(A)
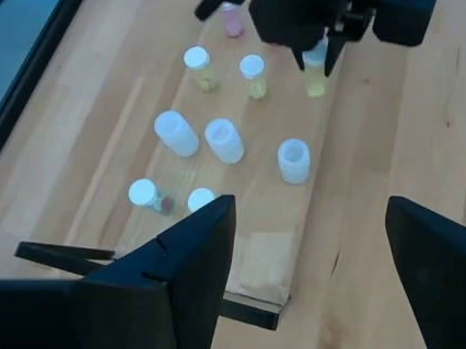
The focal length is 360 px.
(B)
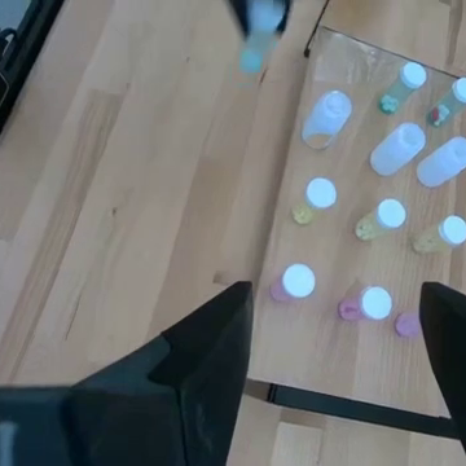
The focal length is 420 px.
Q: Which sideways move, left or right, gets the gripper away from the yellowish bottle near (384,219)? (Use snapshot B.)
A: left
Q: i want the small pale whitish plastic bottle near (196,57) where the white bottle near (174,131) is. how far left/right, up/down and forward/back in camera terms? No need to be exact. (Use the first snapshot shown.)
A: left by 17mm; down by 85mm; back by 26mm
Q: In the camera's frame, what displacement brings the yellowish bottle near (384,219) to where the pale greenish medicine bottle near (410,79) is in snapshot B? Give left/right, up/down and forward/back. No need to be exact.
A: right by 39mm; up by 144mm; forward by 55mm
